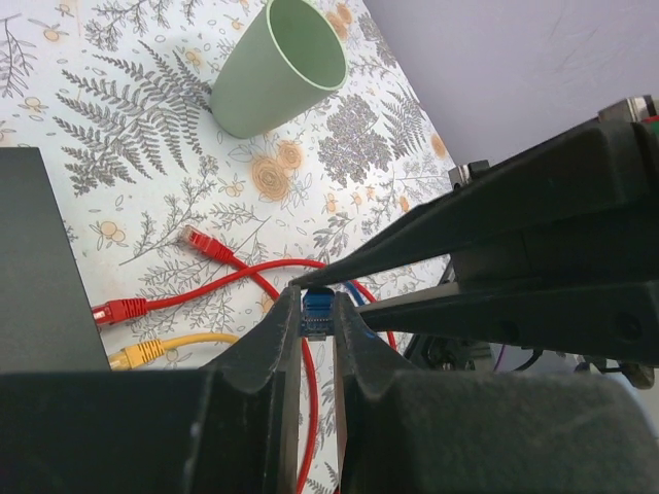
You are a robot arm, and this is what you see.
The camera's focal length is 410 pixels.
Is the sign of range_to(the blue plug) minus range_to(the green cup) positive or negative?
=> Negative.
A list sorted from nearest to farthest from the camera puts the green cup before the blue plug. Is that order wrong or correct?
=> Wrong.
